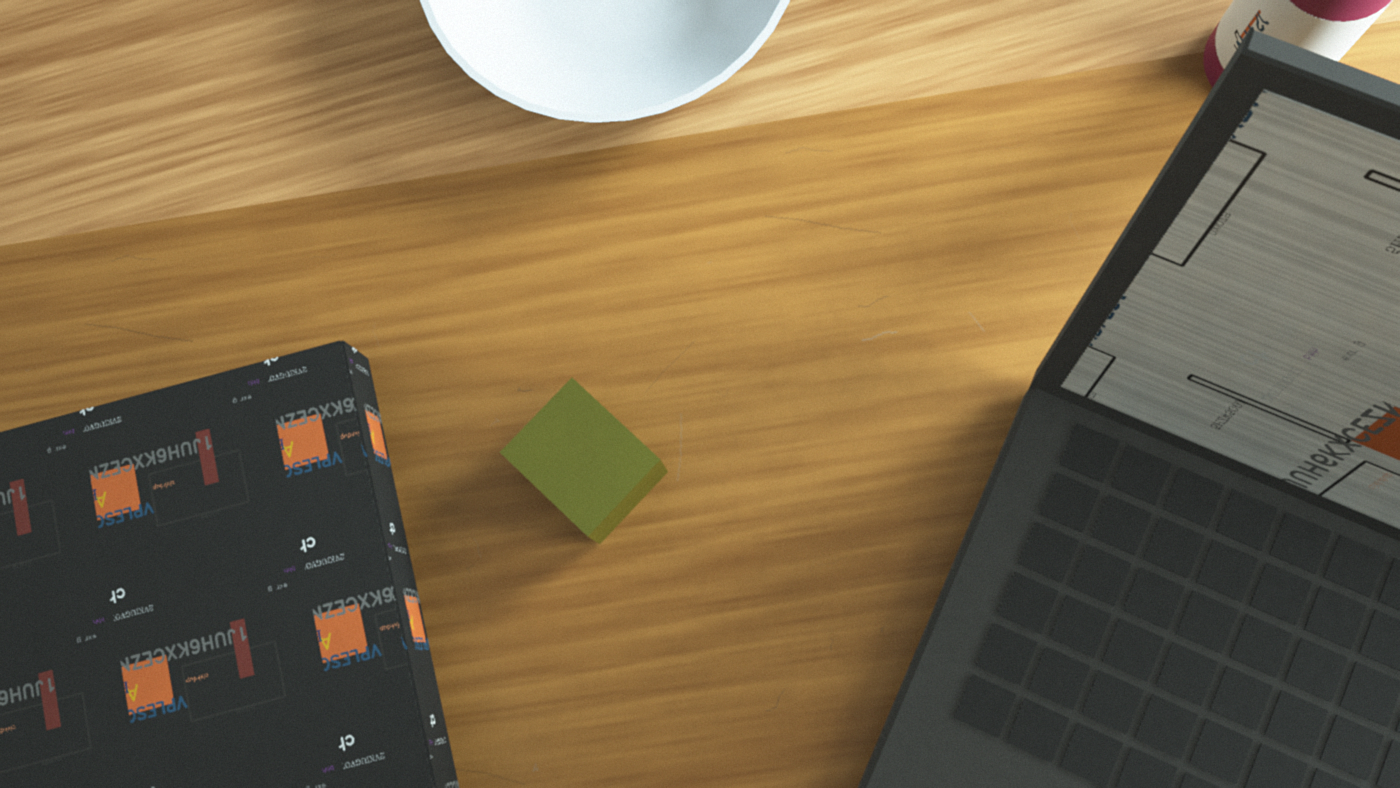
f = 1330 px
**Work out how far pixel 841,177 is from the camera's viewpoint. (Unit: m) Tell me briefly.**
The camera is 0.506m from pixel 841,177.

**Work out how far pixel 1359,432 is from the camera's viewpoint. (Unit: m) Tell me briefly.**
The camera is 0.410m from pixel 1359,432.

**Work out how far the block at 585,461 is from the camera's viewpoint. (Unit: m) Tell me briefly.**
The camera is 0.460m from the block at 585,461.

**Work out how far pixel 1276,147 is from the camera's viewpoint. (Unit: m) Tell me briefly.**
The camera is 0.326m from pixel 1276,147.

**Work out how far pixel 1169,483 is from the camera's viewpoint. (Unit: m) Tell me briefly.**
The camera is 0.463m from pixel 1169,483.

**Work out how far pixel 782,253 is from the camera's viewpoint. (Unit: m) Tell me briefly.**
The camera is 0.502m from pixel 782,253.

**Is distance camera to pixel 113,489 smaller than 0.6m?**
yes

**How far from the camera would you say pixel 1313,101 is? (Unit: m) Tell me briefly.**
Around 0.309m.

